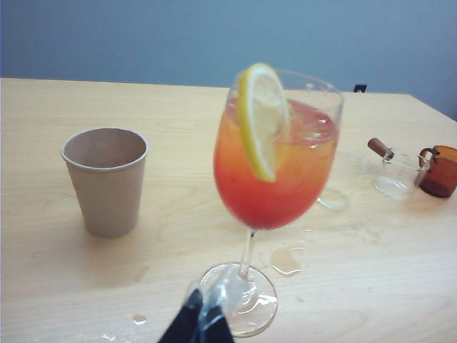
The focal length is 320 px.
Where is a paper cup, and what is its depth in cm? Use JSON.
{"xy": [107, 179], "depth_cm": 28.1}
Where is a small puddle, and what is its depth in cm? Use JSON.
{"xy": [285, 259], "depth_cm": 34.4}
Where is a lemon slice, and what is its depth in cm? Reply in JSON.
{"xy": [260, 121], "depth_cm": 16.2}
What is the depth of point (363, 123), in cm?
69.2
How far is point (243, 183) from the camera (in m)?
0.184
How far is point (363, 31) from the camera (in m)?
1.937
